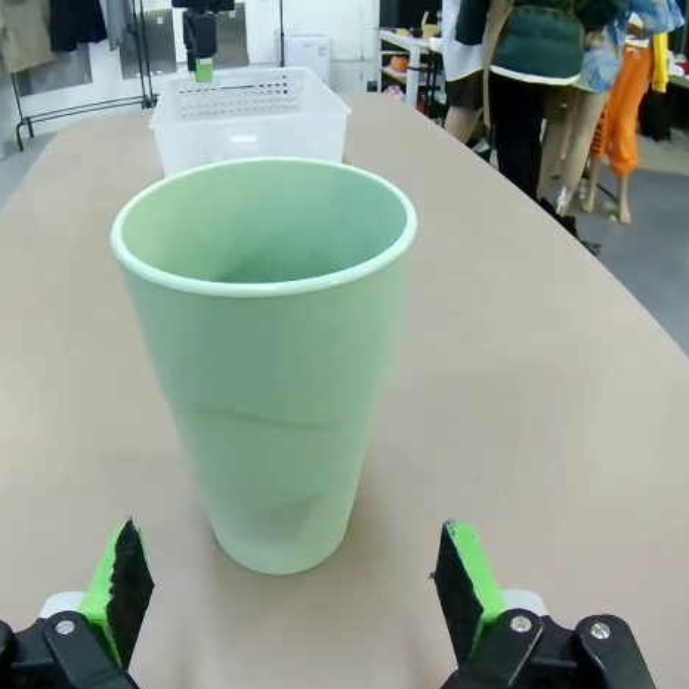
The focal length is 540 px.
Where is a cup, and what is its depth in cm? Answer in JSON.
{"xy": [263, 370], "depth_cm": 13.5}
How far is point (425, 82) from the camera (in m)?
2.475
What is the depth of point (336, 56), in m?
3.463
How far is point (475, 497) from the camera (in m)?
0.259
